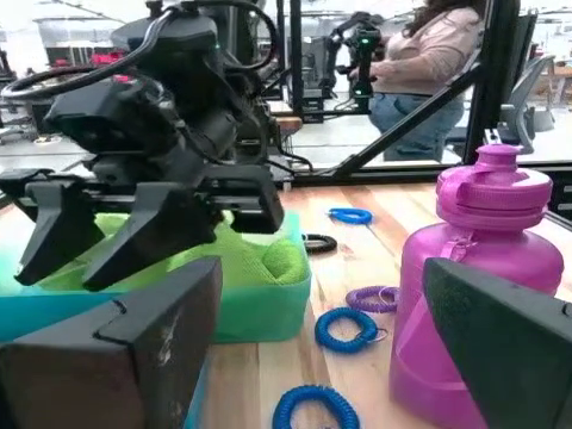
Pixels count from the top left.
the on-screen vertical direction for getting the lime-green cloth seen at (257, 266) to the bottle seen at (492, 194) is up
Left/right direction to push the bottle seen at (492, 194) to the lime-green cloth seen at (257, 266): left.
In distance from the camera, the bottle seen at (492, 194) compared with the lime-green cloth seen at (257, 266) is closer.
